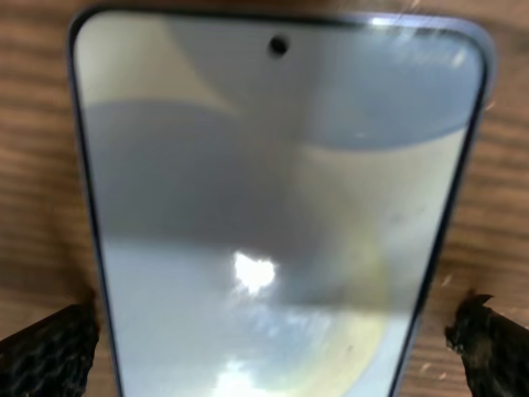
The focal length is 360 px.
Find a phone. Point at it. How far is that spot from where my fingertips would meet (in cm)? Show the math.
Where the fingertips would meet: pixel (263, 326), depth ≈ 9.5 cm
Phone: pixel (277, 128), depth ≈ 7.6 cm
Forward = object depth - fingertip depth = 7.6 - 9.5 = -1.9 cm
Right of the fingertips ≈ 0.3 cm
Down from the fingertips ≈ -4.9 cm
Distance = √(forward² + right² + down²) = √((-1.9)² + 0.3² + (-4.9)²) = 5.3 cm
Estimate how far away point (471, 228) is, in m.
0.08
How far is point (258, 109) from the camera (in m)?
0.07
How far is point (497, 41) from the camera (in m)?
0.07
